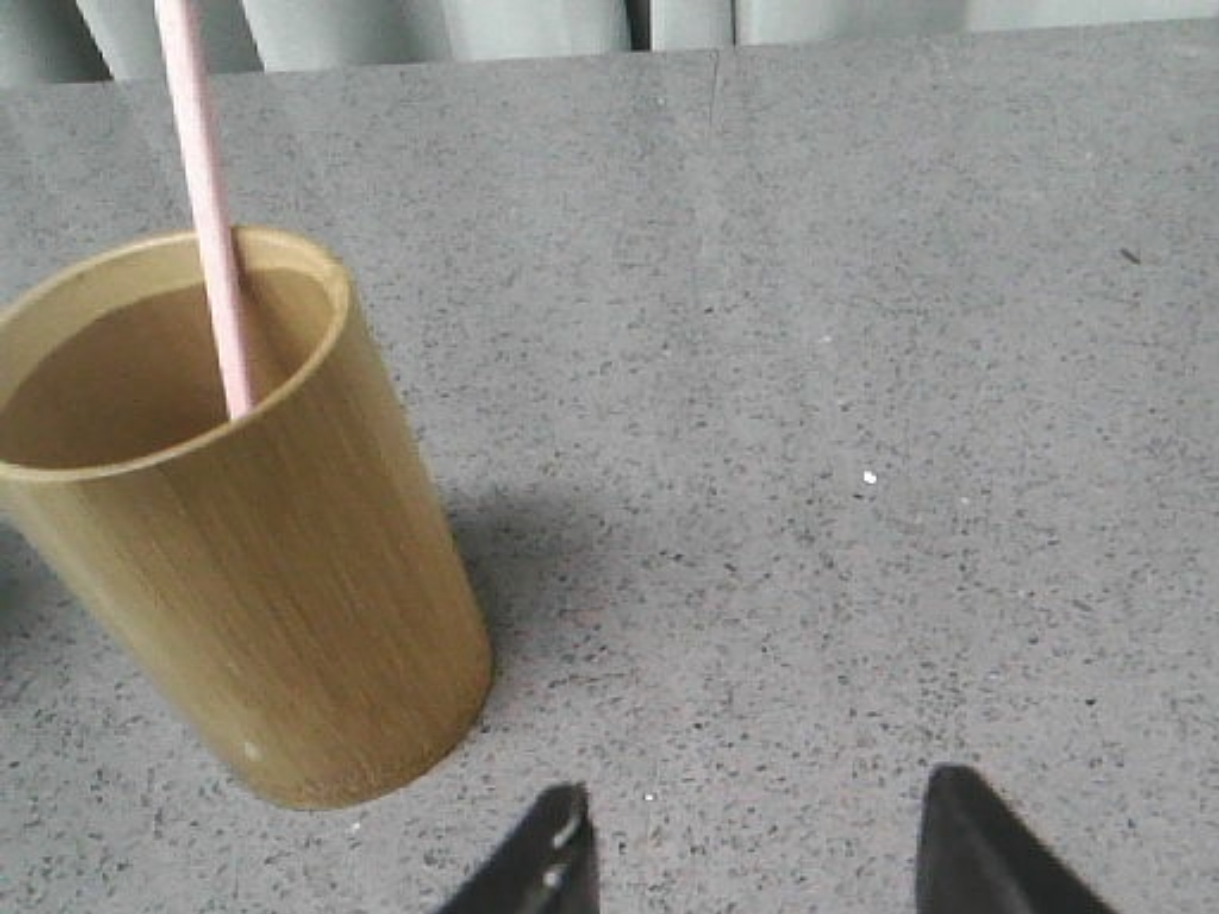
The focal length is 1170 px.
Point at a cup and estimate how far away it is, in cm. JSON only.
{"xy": [267, 553], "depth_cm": 24.2}
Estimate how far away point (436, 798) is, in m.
0.314
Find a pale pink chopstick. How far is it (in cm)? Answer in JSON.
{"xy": [198, 129], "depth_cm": 25.8}
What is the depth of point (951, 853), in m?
0.099
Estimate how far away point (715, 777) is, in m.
0.314
